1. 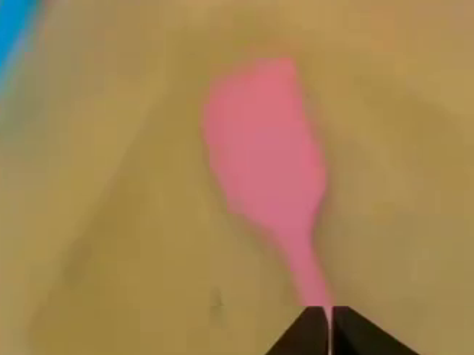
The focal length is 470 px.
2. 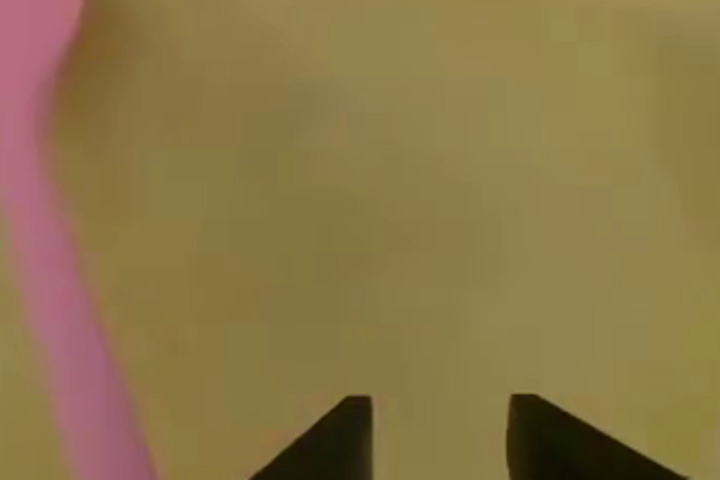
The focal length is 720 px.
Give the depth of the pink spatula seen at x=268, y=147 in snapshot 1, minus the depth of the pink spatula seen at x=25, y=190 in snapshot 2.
3.7 cm.
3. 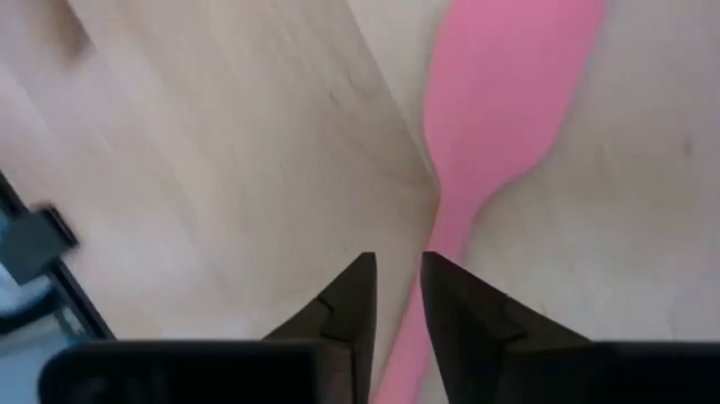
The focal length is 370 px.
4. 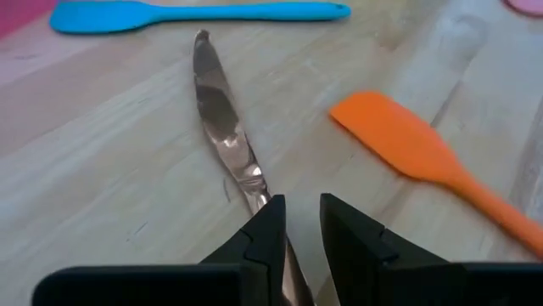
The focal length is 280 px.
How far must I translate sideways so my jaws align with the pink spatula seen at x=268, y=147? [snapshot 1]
Left: 1.6 cm.
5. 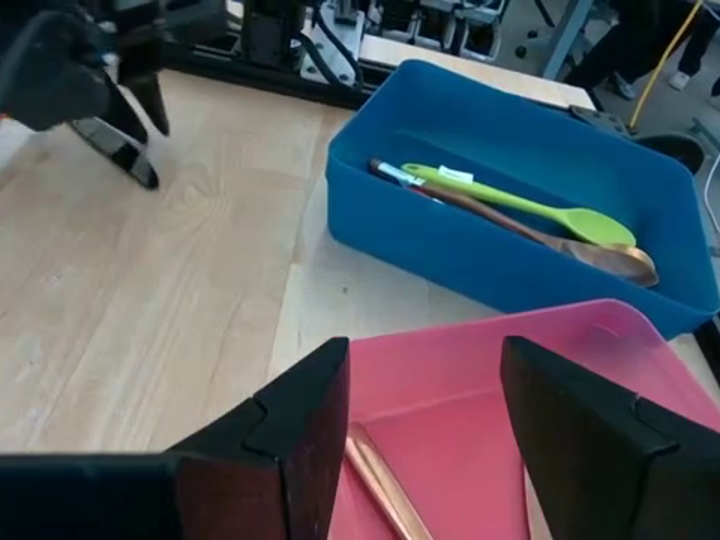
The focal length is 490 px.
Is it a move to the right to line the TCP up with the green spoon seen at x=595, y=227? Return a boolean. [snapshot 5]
True
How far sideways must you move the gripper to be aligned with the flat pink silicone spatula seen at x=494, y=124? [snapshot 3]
Right: 2.9 cm.
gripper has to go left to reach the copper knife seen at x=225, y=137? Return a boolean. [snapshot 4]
True
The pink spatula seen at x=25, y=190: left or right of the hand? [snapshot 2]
Left.
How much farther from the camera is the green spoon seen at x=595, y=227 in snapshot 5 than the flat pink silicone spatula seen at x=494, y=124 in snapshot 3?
28.8 cm.
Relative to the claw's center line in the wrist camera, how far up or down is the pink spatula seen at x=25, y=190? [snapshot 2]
Up: 2.6 cm.
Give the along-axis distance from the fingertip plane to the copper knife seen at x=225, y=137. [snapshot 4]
3.2 cm.
